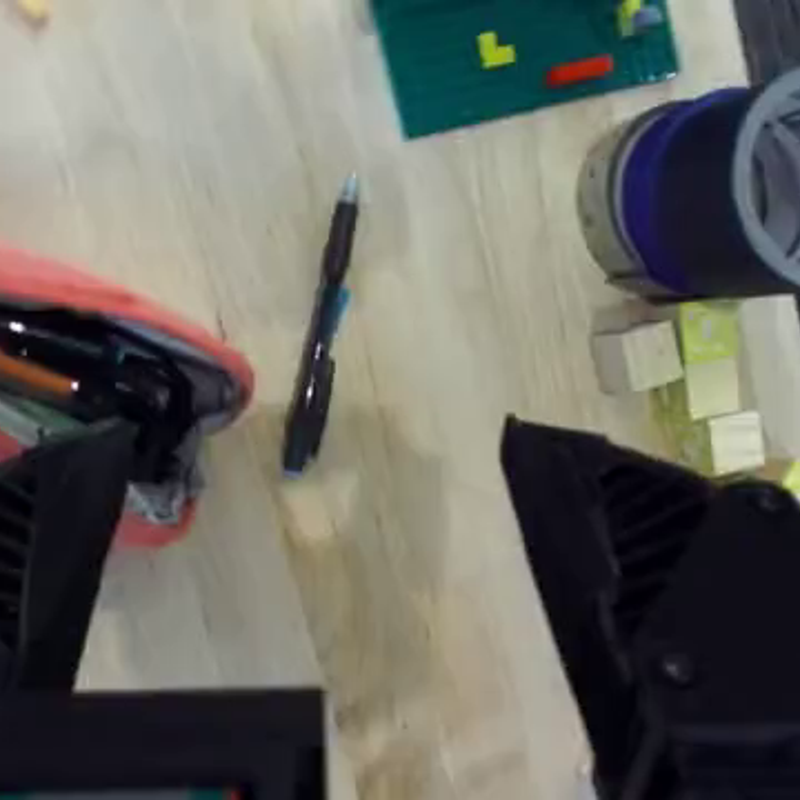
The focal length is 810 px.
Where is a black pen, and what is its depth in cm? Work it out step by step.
Pixel: (314, 370)
Edge pixels: (296, 473), (349, 176)
Size in pixels = √((349 - 296)² + (473 - 176)²) = 302 px
Physical size ≈ 14.2 cm
Distance = focal length · physical size / size in pixels = 810 · 14.2 / 302 = 38.1 cm
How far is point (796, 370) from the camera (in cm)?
45.7
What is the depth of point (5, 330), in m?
0.282
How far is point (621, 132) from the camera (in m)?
0.401
